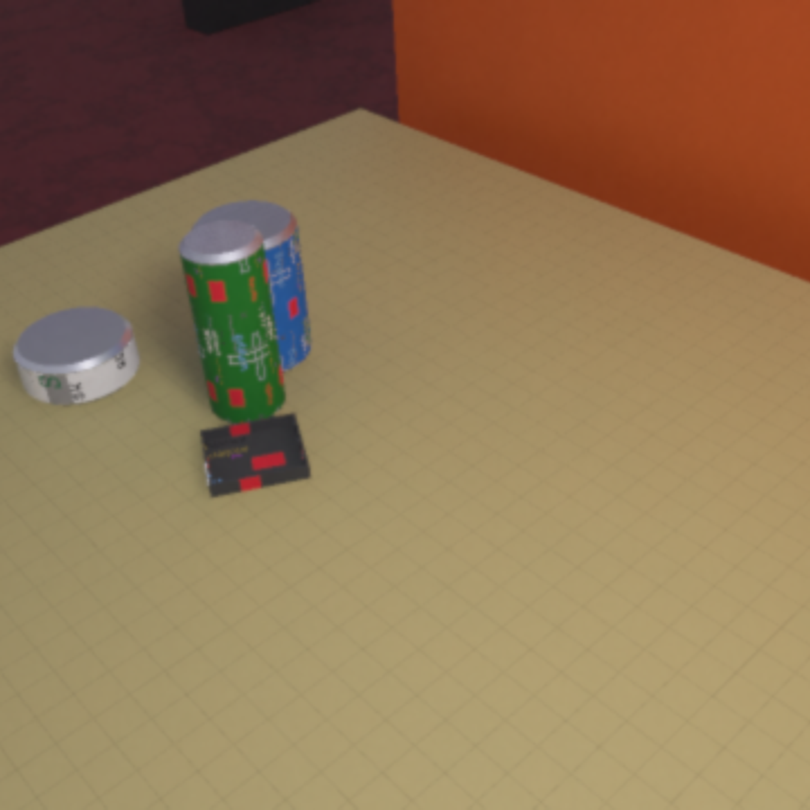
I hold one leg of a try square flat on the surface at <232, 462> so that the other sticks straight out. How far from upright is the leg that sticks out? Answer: about 0 degrees
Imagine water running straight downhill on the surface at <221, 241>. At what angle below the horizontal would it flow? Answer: about 1 degree
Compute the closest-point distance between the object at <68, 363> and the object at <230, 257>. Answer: about 7 cm
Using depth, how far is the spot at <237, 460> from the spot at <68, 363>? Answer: about 15 cm
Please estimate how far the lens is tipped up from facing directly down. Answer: about 53 degrees
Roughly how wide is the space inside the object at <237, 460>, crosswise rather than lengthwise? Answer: about 5 cm
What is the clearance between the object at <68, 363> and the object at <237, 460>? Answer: about 9 cm
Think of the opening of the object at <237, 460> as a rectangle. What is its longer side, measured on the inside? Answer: about 6 cm
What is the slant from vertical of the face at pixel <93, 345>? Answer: about 89 degrees
